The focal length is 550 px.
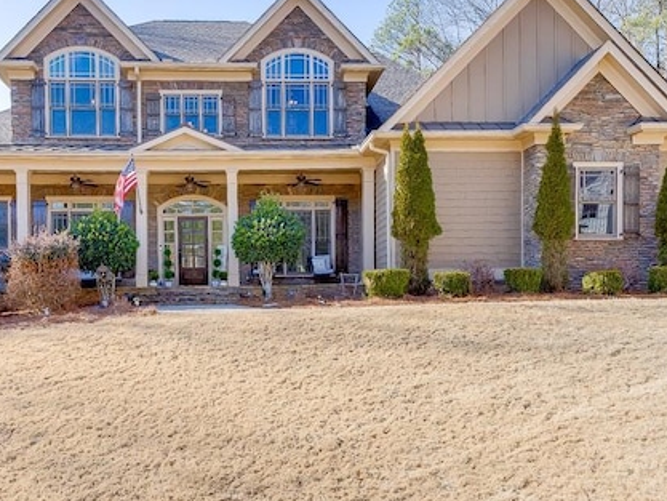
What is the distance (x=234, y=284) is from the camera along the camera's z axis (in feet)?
40.8

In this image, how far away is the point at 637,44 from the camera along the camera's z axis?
80.9ft

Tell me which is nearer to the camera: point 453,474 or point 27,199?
point 453,474

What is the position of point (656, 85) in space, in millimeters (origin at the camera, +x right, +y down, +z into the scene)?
(6267, -3255, 11431)

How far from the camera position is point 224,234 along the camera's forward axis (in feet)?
47.0

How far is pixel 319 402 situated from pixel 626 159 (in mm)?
9085

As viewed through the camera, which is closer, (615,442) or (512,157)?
(615,442)

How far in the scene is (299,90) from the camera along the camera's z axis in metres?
13.8

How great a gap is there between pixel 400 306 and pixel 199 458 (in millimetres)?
5318

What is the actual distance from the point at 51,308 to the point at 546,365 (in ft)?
25.7

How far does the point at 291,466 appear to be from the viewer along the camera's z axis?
435cm

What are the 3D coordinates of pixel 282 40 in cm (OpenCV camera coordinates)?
(-129, -527, 1356)

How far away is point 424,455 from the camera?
14.8 ft

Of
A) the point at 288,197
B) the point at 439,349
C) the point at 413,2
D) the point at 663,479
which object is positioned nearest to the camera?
the point at 663,479

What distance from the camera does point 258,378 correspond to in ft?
19.3

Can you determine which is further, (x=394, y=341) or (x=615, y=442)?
(x=394, y=341)

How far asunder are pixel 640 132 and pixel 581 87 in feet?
4.59

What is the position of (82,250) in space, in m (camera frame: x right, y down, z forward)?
(-4.93, 0.00, 10.42)

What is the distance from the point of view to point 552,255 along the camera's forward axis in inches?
428

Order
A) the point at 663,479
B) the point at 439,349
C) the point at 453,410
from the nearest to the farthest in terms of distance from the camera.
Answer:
1. the point at 663,479
2. the point at 453,410
3. the point at 439,349

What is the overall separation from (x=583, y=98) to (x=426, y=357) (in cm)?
743

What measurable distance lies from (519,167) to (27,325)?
9667 millimetres

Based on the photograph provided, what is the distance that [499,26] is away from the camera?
38.5 ft
